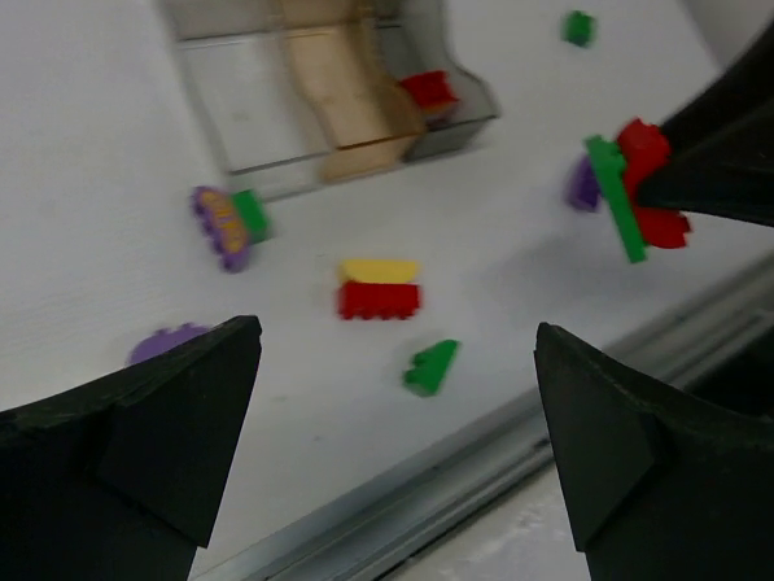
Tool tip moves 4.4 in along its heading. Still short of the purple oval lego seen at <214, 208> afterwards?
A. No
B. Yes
B.
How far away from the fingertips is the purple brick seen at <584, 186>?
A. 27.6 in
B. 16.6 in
B.
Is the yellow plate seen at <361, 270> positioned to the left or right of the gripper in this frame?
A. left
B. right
A.
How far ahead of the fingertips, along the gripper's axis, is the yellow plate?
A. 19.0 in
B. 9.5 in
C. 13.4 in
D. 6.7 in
D.
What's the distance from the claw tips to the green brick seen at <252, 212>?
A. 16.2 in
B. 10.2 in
B.
